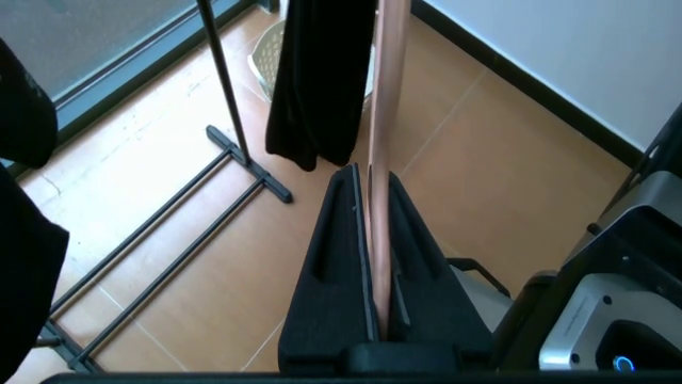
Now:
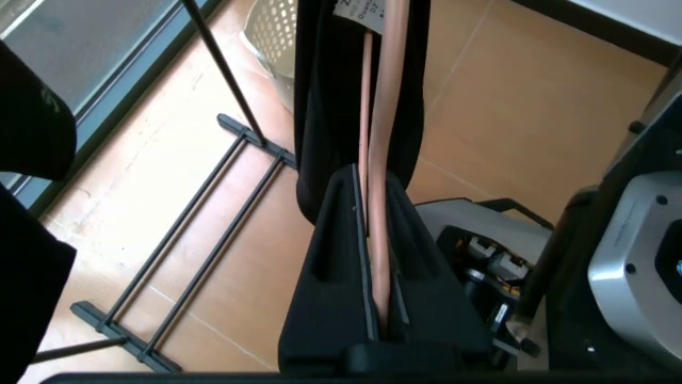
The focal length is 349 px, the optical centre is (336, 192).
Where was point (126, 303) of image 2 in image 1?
[69, 301]
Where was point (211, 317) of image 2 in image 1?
[157, 329]
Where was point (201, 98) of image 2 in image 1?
[195, 105]
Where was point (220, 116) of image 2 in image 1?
[209, 128]
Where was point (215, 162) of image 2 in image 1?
[196, 172]
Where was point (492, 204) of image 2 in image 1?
[457, 262]
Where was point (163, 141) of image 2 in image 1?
[147, 140]
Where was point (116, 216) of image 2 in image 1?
[80, 207]
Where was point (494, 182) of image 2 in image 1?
[462, 241]
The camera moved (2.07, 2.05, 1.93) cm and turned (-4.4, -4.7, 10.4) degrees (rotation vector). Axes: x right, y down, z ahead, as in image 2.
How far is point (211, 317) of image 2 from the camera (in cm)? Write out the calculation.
Match in image 1: (157, 329)
Lens distortion: small
With the camera's turn undone = (157, 329) rotated by (4.4, 4.7, -10.4) degrees = (219, 320)
Disparity in x = 219 - 211 = 8 px, too small to triangulate
Estimated depth ≈ 107.9 cm
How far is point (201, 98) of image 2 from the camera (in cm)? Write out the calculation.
Match in image 1: (195, 105)
Lens distortion: small
With the camera's turn undone = (195, 105) rotated by (4.4, 4.7, -10.4) degrees = (209, 104)
Disparity in x = 209 - 201 = 8 px, too small to triangulate
Estimated depth ≈ 129.8 cm
